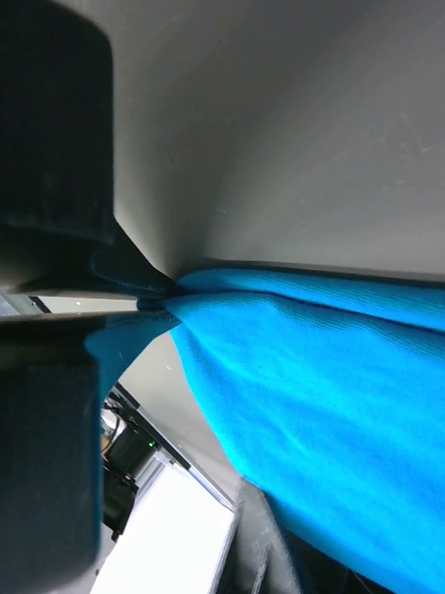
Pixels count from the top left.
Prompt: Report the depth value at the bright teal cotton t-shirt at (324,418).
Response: Looking through the camera, the bright teal cotton t-shirt at (324,418) is about 127 millimeters away.

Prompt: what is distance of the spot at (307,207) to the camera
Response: The spot at (307,207) sits 79 millimeters from the camera.

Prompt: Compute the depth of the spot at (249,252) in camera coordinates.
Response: The camera sees the spot at (249,252) at a depth of 102 millimeters.

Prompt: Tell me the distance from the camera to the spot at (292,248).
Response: In camera coordinates, the spot at (292,248) has a depth of 90 millimeters.

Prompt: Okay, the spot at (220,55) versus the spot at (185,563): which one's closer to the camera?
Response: Between the spot at (220,55) and the spot at (185,563), the one that comes first in depth is the spot at (220,55).

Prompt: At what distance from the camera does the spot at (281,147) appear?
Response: Along the camera's viewing axis, the spot at (281,147) is 72 millimeters out.

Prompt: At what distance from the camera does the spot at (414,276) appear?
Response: The depth at the spot at (414,276) is 74 millimeters.

